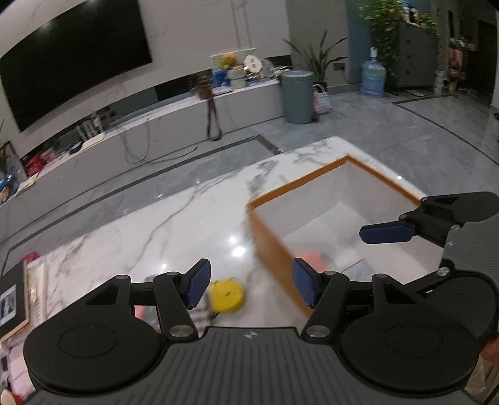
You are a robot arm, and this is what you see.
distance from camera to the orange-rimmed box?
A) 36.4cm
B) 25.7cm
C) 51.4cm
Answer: A)
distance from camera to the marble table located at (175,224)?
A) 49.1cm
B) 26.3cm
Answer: A)
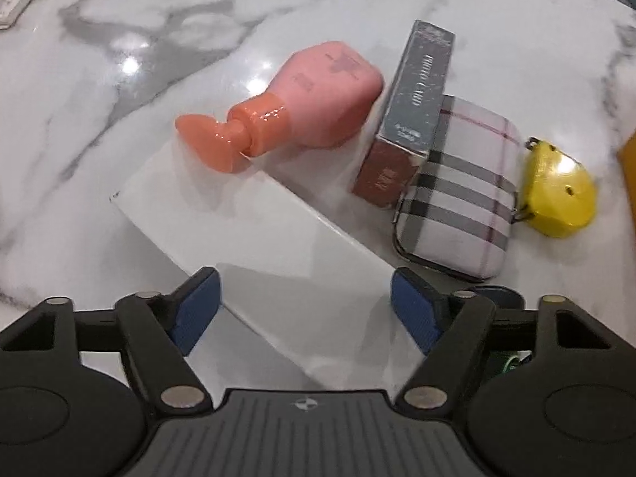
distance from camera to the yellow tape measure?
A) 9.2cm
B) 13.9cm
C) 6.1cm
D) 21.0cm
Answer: D)
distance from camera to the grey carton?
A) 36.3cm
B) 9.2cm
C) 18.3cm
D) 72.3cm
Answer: C)
